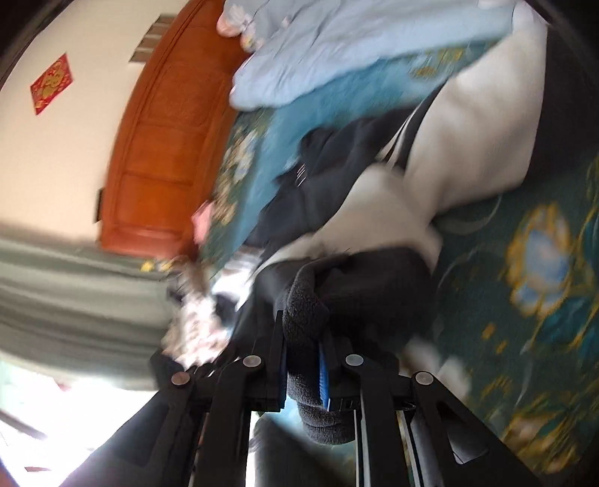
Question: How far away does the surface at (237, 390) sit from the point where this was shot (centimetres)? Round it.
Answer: Roughly 6 cm

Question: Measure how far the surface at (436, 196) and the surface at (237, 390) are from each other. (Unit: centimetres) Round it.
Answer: Roughly 20 cm

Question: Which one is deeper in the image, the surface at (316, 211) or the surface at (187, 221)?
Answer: The surface at (187, 221)

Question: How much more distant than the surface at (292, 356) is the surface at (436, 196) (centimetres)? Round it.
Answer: Roughly 7 cm

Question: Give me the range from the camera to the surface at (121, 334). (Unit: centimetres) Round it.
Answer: Roughly 113 cm

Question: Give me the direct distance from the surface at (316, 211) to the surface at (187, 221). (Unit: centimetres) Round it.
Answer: Roughly 93 cm

